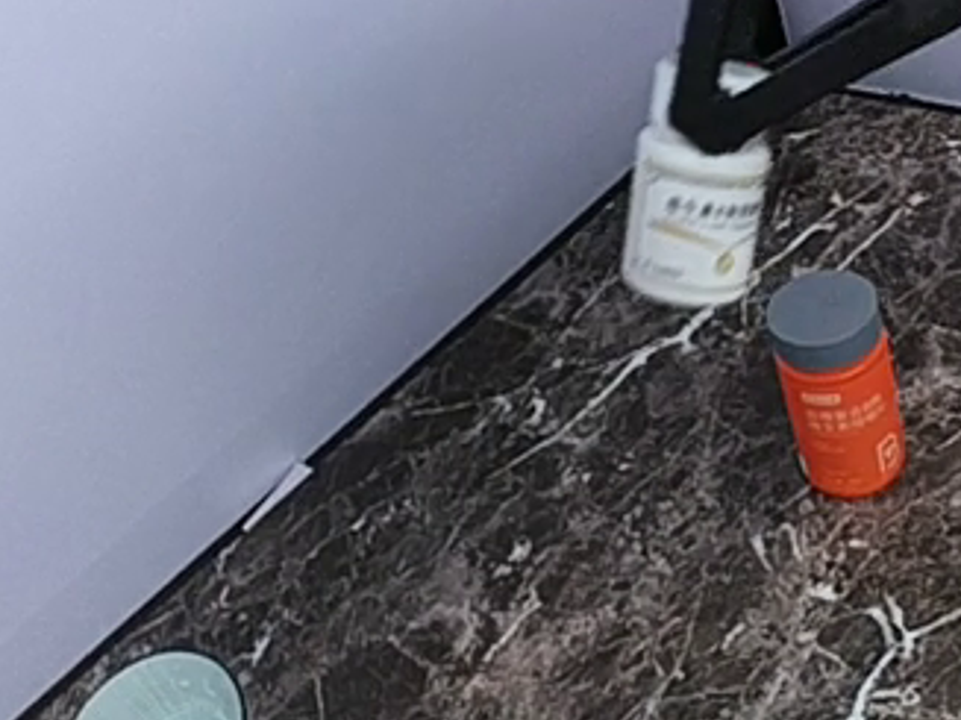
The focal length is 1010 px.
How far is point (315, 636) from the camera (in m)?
0.52
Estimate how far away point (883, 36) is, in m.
0.19
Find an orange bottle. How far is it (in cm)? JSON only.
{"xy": [830, 336], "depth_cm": 41.8}
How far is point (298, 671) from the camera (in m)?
0.50
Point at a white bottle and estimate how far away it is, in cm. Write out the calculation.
Pixel: (692, 233)
Edges: (632, 175), (763, 197)
Size in pixels = √((763 − 632)² + (197 − 175)²) = 133 px
True size ≈ 3.2 cm
Distance = focal length × true size / size in pixels = 1010 × 3.2 / 133 = 24.3 cm
